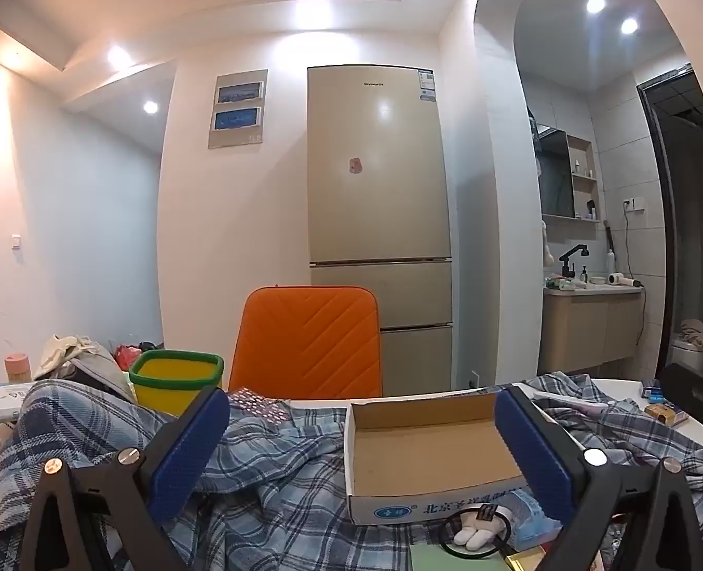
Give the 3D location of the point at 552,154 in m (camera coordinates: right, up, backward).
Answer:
(1.268, 0.852, -1.618)

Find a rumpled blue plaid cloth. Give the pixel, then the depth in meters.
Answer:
(269, 491), 0.247 meters

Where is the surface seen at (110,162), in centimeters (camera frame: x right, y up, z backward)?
(-239.6, 123.3, -231.6)

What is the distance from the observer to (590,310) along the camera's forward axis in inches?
49.65

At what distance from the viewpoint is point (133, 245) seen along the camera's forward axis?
2.807 meters

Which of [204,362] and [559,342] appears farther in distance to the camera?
[559,342]

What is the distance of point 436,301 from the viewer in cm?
116.2

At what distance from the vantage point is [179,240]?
159.9 centimetres

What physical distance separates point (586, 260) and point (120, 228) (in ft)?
13.273

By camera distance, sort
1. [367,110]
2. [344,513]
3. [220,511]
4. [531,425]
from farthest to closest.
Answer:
1. [367,110]
2. [344,513]
3. [220,511]
4. [531,425]

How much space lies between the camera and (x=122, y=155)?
247.7 cm

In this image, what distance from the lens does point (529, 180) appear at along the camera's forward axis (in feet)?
4.037

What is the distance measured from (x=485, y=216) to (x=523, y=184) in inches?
9.54

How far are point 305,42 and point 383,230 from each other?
56.59 inches

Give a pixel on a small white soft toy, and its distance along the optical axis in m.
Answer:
(474, 532), 0.181 m

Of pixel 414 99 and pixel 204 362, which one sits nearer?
pixel 204 362

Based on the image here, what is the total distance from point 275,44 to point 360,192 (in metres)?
1.348

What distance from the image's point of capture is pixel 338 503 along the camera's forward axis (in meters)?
0.253

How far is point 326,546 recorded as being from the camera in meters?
0.195
